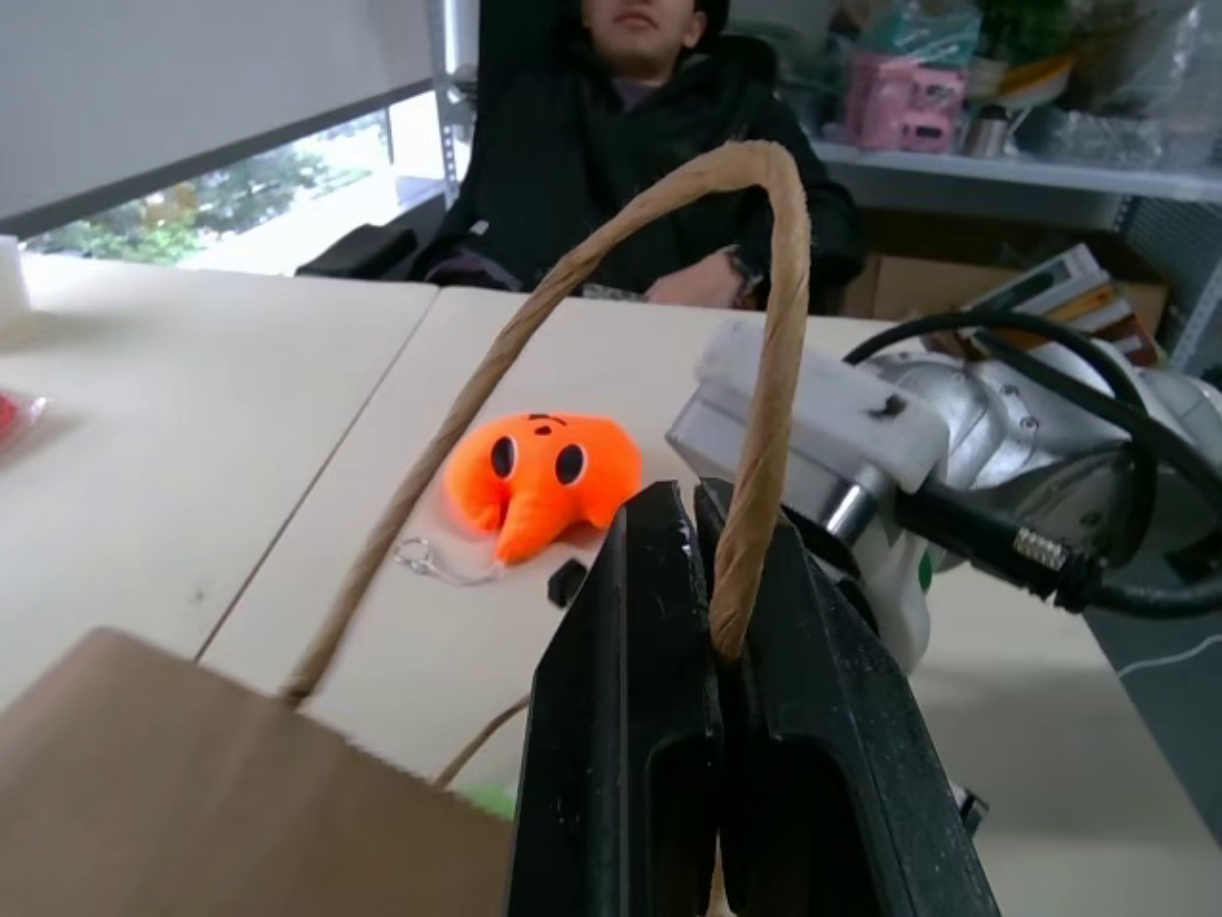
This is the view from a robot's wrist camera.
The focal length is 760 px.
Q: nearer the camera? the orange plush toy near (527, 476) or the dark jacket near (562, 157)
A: The orange plush toy is closest.
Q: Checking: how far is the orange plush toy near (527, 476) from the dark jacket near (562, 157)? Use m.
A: Straight line: 0.702 m.
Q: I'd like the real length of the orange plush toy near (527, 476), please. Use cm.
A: It comes to about 9.6 cm.
